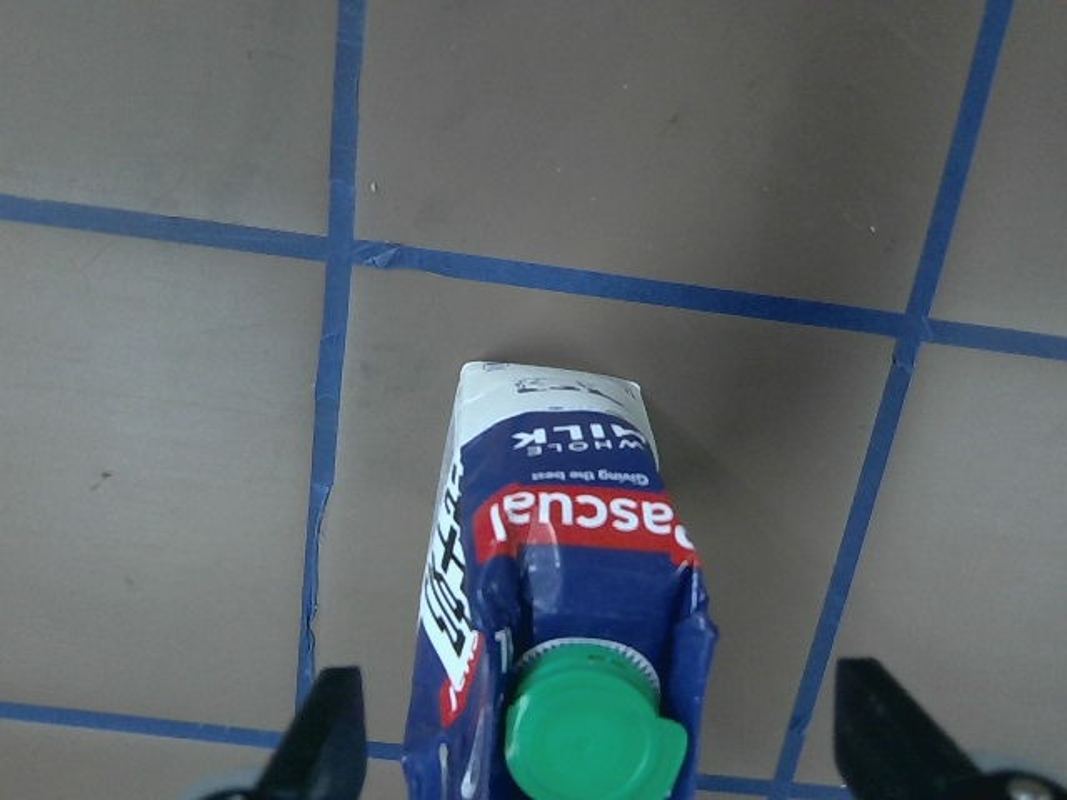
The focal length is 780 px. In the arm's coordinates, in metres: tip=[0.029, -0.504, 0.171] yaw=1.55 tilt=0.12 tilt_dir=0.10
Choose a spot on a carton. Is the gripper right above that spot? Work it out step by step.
Carton: at (557, 567)
Going straight down, the gripper lands at: (593, 679)
Gap right in the image ≈ -0.006 m
Gap up in the image ≈ 0.023 m
Image right, in the arm's axes = (cos(yaw), sin(yaw)) = (cos(1.55), sin(1.55)) = (0.021, 1.000)
Image up, in the arm's axes = (-sin(yaw), cos(yaw)) = (-1.000, 0.021)
Move = gap right * image right + gap up * image up = -0.006 * (0.021, 1.000) + 0.023 * (-1.000, 0.021) = (-0.023, -0.006) m
Goal = tip + move = (0.029, -0.504) + (-0.023, -0.006) = (0.006, -0.510) m
Distance to move = sqrt((-0.023)^2 + (-0.006)^2) = 0.024 m
Lined up (within 0.02 m)? 0.024 >= 0.02, so no
